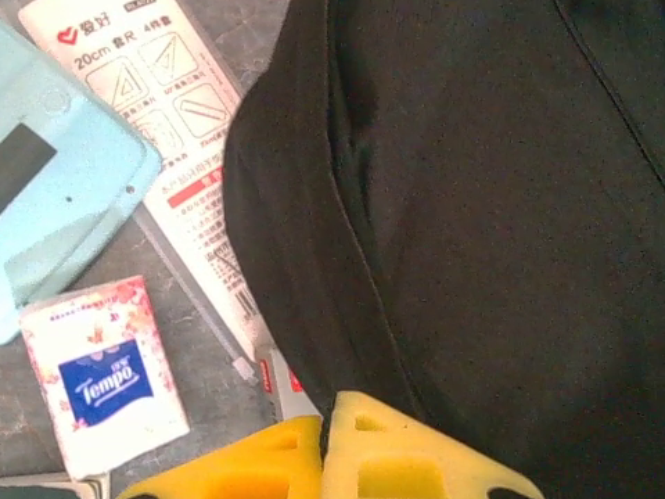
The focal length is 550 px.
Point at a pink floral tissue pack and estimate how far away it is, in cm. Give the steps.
Pixel: (97, 358)
Opposite edges: (78, 292), (129, 457)
Size in pixels = √((129 − 78)² + (457 − 292)²) = 173 px
Physical size ≈ 7.5 cm
Distance from the camera = focal length × physical size / size in pixels = 550 × 7.5 / 173 = 23.8 cm
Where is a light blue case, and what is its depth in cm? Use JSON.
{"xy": [14, 173], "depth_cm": 23.0}
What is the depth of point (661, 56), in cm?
26.2
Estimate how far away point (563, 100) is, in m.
0.260
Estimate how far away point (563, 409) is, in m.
0.232
